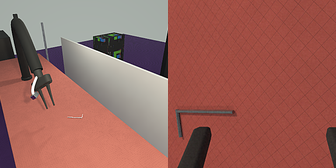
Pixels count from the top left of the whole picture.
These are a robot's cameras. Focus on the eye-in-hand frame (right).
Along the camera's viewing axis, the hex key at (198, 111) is 231 mm out.
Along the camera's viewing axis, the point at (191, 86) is 238 mm out.
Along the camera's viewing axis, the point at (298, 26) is 160 mm out.
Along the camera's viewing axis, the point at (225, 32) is 202 mm out.
